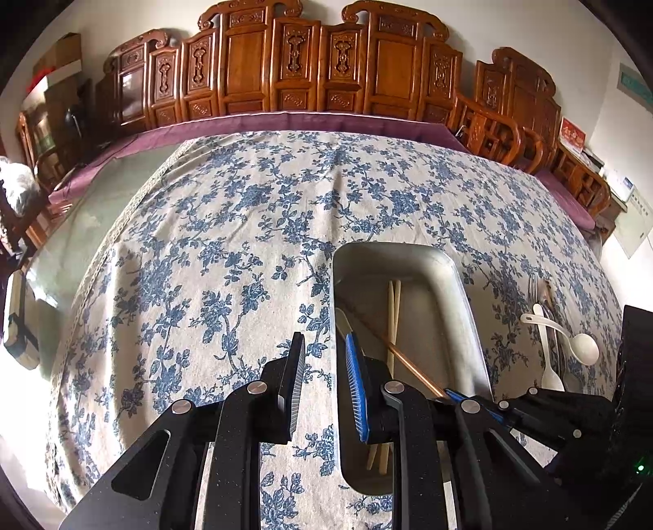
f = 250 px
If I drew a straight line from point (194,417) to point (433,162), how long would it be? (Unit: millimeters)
585 mm

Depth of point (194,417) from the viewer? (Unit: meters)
0.064 m

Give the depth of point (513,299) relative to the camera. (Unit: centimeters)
27.0 cm

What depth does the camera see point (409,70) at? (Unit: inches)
33.0 in

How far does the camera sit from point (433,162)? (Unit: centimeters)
47.9 cm

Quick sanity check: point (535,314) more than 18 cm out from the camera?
Yes

